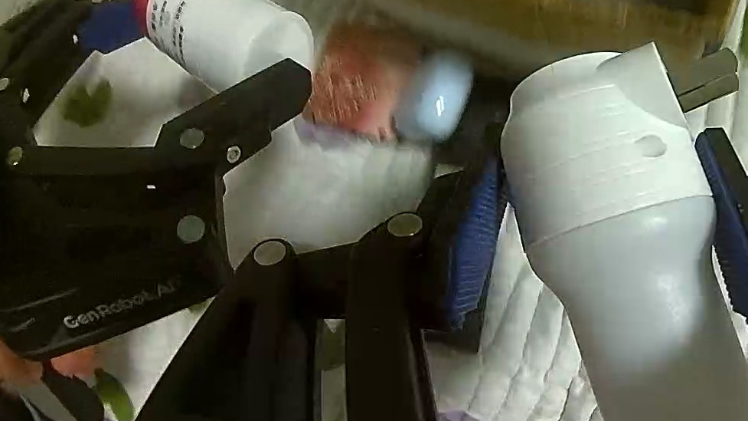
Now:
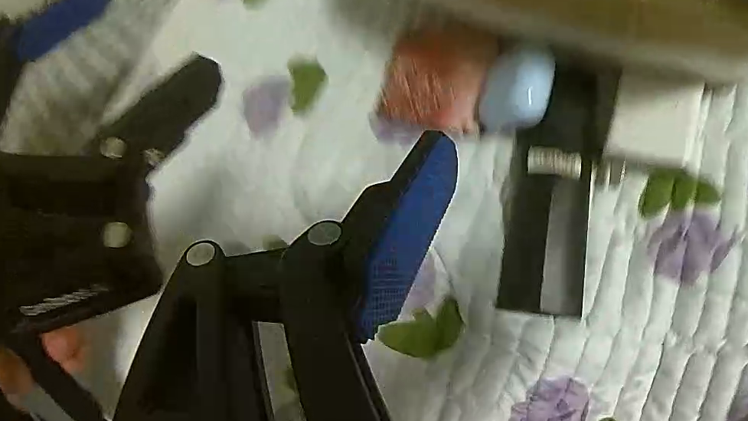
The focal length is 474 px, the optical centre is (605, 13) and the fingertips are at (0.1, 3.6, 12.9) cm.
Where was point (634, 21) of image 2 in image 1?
[545, 24]
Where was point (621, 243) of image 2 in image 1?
[531, 278]
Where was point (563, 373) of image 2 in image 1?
[455, 407]
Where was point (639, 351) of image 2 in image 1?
[541, 394]
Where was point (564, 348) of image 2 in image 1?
[457, 382]
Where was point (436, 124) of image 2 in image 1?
[355, 129]
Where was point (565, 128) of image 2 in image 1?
[482, 143]
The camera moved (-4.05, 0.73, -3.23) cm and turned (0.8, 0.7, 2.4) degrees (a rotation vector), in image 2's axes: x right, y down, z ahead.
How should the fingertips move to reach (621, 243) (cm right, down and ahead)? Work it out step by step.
Same point in image 1: (531, 278)
Lens distortion: too large to triangulate
Depth by eye: about 23.3 cm
Right of the camera: about 0.9 cm
Down from the camera: about 12.3 cm
Offset = (right, down, depth) - fingertips = (0.9, 12.3, 23.3) - (0.1, 3.6, 12.9) = (0.8, 8.7, 10.4) cm
Between the fingers? no
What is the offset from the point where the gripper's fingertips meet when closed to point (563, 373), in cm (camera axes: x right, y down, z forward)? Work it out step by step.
Same point in image 1: (455, 407)
Lens distortion: too large to triangulate
Depth by eye: about 17.8 cm
Right of the camera: about -2.0 cm
Down from the camera: about 17.2 cm
Offset = (right, down, depth) - fingertips = (-2.0, 17.2, 17.8) - (0.1, 3.6, 12.9) = (-2.1, 13.6, 4.9) cm
Between the fingers? no
